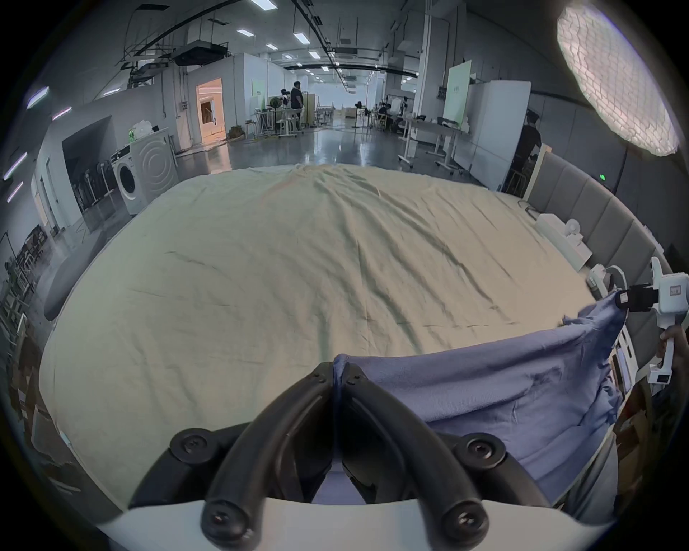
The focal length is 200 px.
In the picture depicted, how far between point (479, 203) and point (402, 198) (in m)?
0.368

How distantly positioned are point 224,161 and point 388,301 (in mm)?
4164

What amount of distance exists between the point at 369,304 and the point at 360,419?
0.802ft

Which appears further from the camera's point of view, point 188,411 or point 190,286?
point 190,286

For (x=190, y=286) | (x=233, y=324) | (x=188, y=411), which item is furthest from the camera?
(x=190, y=286)

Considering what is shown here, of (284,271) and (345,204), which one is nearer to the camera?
(284,271)

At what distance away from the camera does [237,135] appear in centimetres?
475.0

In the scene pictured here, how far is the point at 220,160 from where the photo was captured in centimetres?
308.9

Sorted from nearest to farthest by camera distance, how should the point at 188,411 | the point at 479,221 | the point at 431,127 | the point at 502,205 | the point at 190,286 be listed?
the point at 188,411 < the point at 190,286 < the point at 479,221 < the point at 502,205 < the point at 431,127

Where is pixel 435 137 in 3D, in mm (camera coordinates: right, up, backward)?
(2440, 3744, -4313)

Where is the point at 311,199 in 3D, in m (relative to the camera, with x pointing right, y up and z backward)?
(-0.097, 0.222, -0.560)

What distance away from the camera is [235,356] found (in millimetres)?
238

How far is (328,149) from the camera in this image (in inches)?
129.91

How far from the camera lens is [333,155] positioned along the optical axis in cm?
293.0

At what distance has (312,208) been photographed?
523 mm

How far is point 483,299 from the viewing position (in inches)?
12.96

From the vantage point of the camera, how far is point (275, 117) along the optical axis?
14.652 feet

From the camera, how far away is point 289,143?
3.725 metres

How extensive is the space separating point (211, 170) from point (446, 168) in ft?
13.134

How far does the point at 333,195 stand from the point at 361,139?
465.7cm

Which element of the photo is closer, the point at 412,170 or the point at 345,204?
the point at 345,204

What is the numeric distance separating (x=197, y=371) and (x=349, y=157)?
338.3cm

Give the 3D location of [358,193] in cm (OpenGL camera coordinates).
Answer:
(4.2, 26.2, -60.7)
